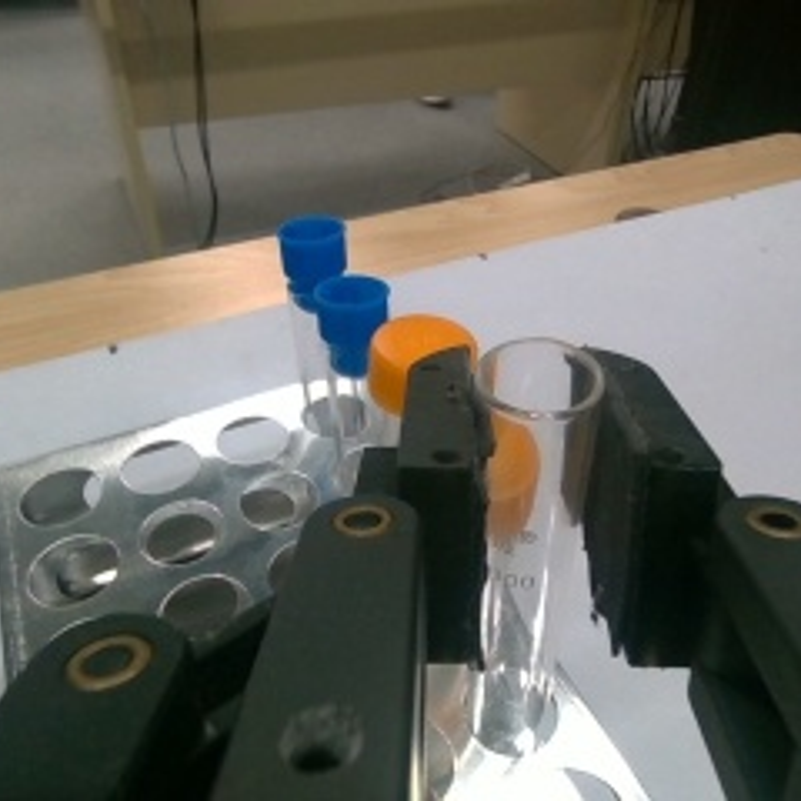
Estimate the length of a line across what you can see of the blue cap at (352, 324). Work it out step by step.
Actual span ≈ 2.2 cm
Edge pixels: (352, 275), (352, 375)
Span in the image = 375 − 275 = 100 px
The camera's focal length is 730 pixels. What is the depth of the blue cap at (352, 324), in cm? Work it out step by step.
Depth = focal length × actual span / span in the image = 730 × 2.2 / 100 = 16.1 cm
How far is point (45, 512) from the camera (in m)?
0.170
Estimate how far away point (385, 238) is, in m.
0.462
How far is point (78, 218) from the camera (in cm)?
177.6
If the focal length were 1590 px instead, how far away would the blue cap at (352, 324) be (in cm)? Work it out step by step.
Depth = focal length × actual span / span in the image = 1590 × 2.2 / 100 = 35.0 cm
